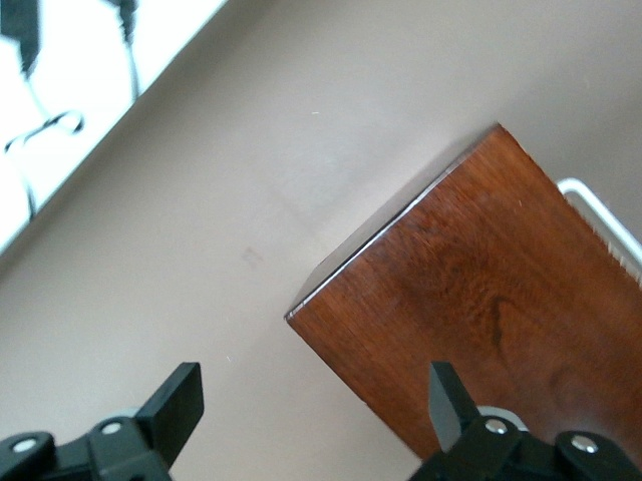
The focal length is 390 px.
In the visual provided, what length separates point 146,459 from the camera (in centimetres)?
9.1

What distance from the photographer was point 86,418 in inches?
25.92

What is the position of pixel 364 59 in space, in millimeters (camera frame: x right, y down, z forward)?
(55, -250, 521)

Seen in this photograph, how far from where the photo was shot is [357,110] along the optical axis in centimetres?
53.2

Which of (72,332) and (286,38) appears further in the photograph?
(72,332)

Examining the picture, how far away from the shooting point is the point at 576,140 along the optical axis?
50.5cm

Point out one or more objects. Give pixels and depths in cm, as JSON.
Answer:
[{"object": "dark wooden box", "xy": [482, 301], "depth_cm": 34.4}]

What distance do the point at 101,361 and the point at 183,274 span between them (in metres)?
0.21

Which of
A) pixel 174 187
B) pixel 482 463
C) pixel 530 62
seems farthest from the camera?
pixel 174 187

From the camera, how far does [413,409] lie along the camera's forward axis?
367 millimetres

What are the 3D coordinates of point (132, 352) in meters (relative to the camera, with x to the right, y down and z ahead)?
(-0.311, 0.175, 0.629)

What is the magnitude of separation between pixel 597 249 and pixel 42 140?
2.024 ft

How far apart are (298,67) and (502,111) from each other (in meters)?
0.28

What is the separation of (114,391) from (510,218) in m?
0.65

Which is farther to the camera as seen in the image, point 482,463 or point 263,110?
point 263,110

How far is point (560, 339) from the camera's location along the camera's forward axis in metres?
0.34

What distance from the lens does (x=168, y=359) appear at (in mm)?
624

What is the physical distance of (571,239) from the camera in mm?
327
